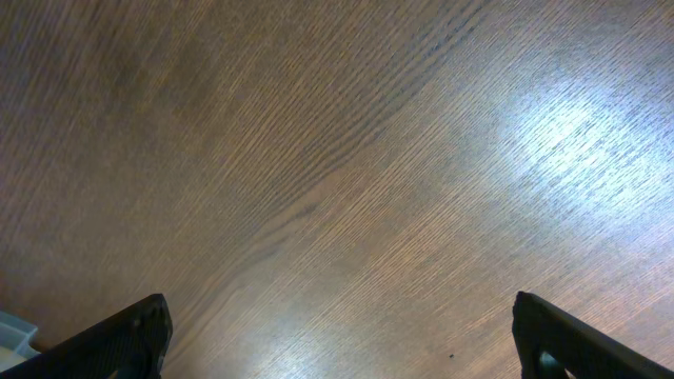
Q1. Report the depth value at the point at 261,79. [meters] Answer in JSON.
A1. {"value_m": 0.223}

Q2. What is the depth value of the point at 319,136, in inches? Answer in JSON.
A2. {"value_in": 9.4}

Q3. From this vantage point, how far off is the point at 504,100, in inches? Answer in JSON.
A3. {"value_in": 8.9}

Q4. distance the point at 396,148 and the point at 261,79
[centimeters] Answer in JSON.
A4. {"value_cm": 10.3}

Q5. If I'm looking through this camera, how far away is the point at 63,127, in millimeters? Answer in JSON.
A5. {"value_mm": 239}

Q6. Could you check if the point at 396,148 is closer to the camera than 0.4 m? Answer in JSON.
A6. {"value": true}

